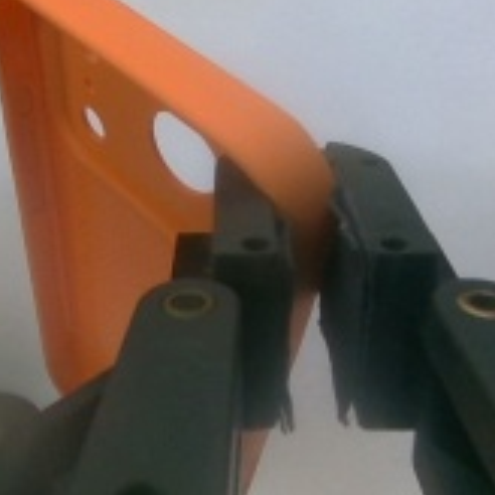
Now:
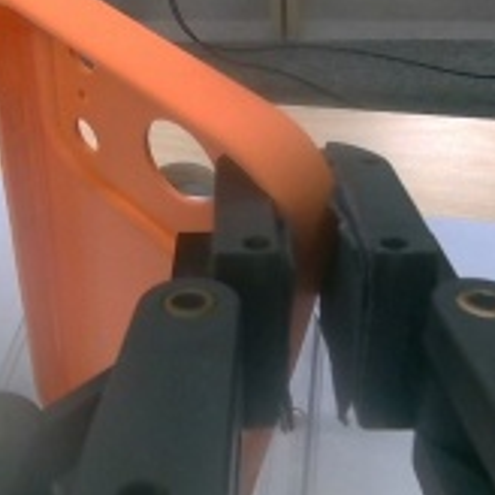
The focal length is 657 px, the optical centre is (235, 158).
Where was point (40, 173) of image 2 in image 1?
moved
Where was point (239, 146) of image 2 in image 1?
moved
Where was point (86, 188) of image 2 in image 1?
moved
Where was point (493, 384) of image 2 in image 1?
on the gripper
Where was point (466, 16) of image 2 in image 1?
out of view
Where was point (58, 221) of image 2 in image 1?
moved
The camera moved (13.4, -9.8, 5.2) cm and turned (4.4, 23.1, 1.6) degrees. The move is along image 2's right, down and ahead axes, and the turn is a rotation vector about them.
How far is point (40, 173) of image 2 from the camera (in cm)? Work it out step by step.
Match in image 1: it moved, so can't triangulate
Depth by eye ≈ 15.1 cm
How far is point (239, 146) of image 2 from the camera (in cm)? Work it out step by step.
Match in image 1: it moved, so can't triangulate
Depth by eye ≈ 8.2 cm
